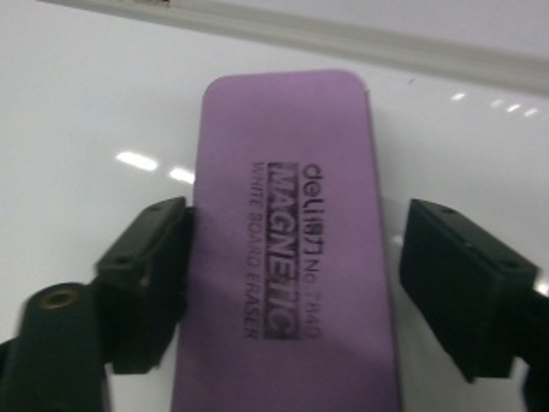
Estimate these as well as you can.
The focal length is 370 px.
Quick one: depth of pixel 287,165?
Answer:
The camera is 92 mm from pixel 287,165.
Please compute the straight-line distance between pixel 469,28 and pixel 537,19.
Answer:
About 30 mm apart.
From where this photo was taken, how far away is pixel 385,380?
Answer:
It's about 75 mm away.
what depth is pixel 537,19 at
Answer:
Close to 167 mm.
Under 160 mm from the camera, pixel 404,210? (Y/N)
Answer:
Y
